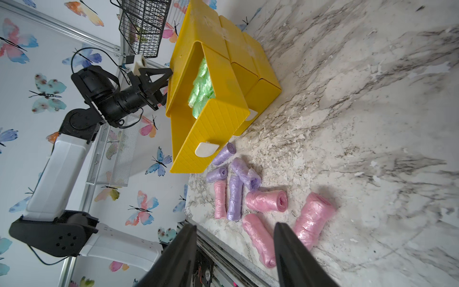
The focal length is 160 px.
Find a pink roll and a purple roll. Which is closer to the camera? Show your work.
Pink roll: at (262, 201), depth ≈ 33.5 cm
Purple roll: at (228, 151), depth ≈ 49.3 cm
Compare the depths: 33.5 < 49.3
Closer: pink roll
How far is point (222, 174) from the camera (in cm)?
51.1
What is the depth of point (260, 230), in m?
0.338
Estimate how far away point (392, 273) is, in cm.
18.8
